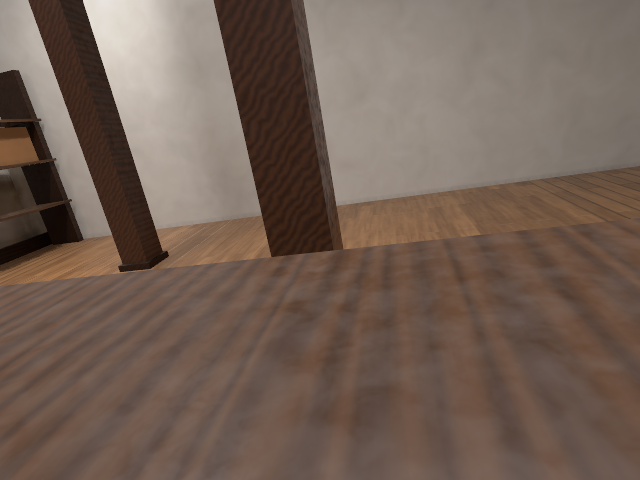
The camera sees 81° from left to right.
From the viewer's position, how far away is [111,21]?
4243 mm

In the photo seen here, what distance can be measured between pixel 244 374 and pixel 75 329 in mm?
339

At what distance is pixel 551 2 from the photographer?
3.56 m

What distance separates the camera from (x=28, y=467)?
31.5cm

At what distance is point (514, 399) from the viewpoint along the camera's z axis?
0.29m

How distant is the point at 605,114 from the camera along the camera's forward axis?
3787mm

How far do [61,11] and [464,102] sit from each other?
3668 millimetres

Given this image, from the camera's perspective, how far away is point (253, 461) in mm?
282

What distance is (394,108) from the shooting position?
407.8 cm

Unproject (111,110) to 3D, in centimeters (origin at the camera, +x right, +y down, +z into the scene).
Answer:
(-177.8, -110.4, 317.9)

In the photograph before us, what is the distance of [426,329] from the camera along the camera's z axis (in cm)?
40.6

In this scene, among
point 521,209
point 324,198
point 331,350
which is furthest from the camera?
point 521,209

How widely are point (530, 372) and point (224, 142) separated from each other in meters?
4.57

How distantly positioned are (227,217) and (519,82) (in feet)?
11.93

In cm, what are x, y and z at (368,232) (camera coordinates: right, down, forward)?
(43.2, -6.7, 332.4)

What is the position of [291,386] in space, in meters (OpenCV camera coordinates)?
(-0.027, 0.140, 0.355)

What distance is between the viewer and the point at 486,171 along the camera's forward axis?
4.14 m

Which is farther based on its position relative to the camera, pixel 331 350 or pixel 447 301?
pixel 447 301

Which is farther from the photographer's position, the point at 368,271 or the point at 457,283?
the point at 368,271

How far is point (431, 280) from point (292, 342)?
214mm

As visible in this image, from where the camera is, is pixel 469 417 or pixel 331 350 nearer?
pixel 469 417

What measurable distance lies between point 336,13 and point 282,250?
337.3 centimetres

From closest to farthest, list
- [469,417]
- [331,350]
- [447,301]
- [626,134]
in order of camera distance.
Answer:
[469,417]
[331,350]
[447,301]
[626,134]
